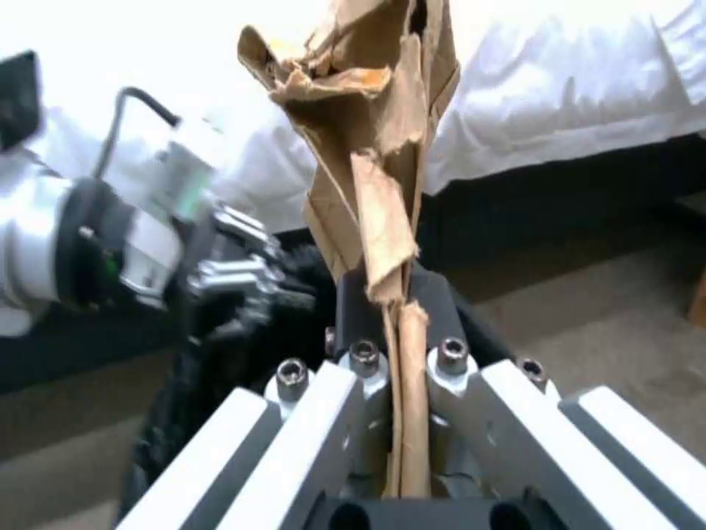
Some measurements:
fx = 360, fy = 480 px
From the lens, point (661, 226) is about 1126 mm away.
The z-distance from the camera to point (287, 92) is 104 mm.
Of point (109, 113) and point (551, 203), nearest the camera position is point (109, 113).
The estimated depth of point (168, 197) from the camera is 227 mm.
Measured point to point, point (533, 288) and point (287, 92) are 966 mm apart.
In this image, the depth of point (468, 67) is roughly 481 mm.
